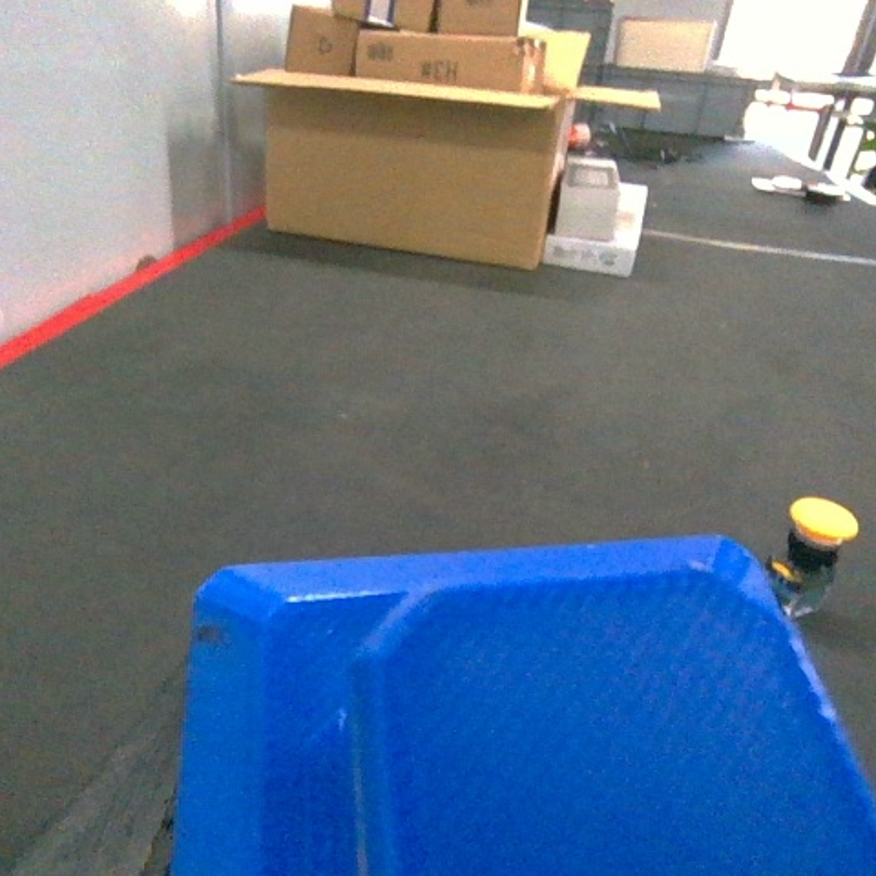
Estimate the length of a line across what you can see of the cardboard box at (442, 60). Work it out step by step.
Real size ~ 28.7 cm
Endpoints: (356, 57), (544, 65)
Apparent size = sqrt((544 - 356)**2 + (65 - 57)**2) = 188 px
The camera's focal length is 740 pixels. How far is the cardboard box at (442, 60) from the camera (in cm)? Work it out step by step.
Distance from the camera = focal length * real size / apparent size = 740 * 28.7 / 188 = 113.0 cm
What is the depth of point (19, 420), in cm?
69.3
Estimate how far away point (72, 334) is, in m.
0.87
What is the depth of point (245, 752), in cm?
7.1
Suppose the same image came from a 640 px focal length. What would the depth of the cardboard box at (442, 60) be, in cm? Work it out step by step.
Distance from the camera = focal length * real size / apparent size = 640 * 28.7 / 188 = 97.7 cm
